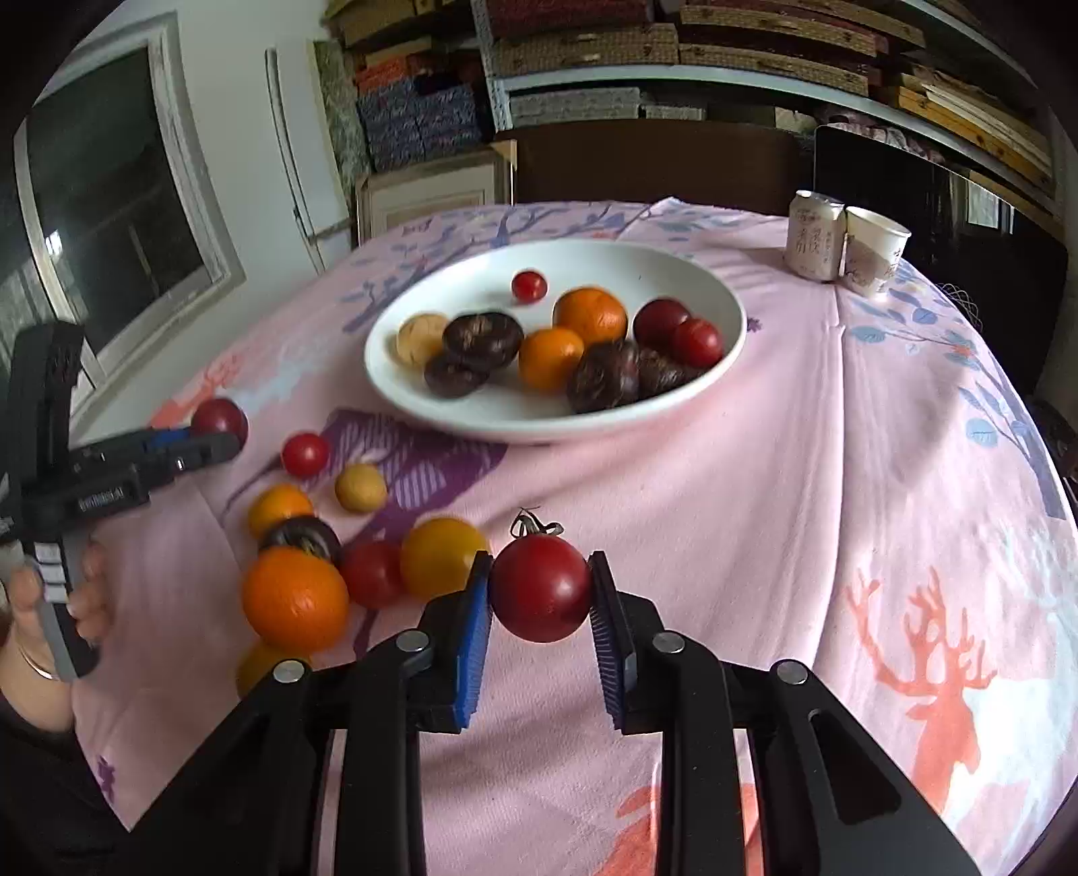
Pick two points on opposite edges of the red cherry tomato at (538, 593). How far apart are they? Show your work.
True size: about 2.9 cm
Edge pixels: (518, 637), (563, 539)
Size in pixels = sqrt((563 - 518)^2 + (637 - 539)^2) = 108 px
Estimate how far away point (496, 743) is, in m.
0.120
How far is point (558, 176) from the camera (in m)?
1.017
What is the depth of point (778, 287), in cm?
32.1
